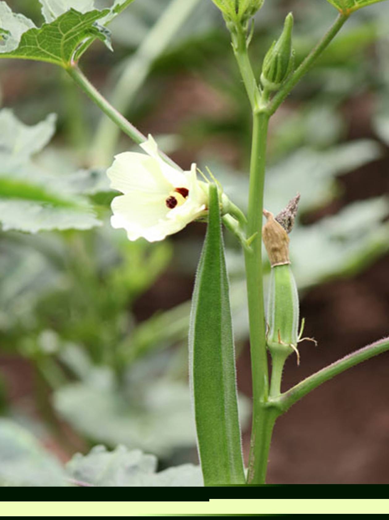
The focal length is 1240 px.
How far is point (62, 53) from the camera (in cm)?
54.4
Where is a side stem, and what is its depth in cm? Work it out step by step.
Pixel: (306, 64)
Endpoints: (269, 112), (346, 15)
Span in the image = √((346 − 269)² + (112 − 15)²) = 124 px
Real span ≈ 5.0 cm
Distance from the camera = focal length × real span / span in the image = 1240 × 5.0 / 124 = 50.0 cm
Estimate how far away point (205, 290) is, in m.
0.518
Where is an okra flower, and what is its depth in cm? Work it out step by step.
Pixel: (153, 194)
Endpoints: (108, 169), (197, 217)
Span in the image = √((197 − 108)² + (217 − 169)²) = 101 px
Real span ≈ 4.1 cm
Distance from the camera = focal length × real span / span in the image = 1240 × 4.1 / 101 = 50.3 cm
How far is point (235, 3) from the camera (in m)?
0.506
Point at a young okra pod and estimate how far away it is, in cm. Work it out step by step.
Pixel: (281, 284)
Endpoints: (281, 212), (284, 357)
Span in the image = √((284 − 281)² + (357 − 212)²) = 145 px
Real span ≈ 6.1 cm
Distance from the camera = focal length × real span / span in the image = 1240 × 6.1 / 145 = 52.2 cm
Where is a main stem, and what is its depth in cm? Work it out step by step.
Pixel: (257, 307)
Endpoints: (255, 114), (260, 481)
Span in the image = √((260 − 255)² + (481 − 114)²) = 367 px
Real span ≈ 15.1 cm
Distance from the camera = focal length × real span / span in the image = 1240 × 15.1 / 367 = 51.0 cm
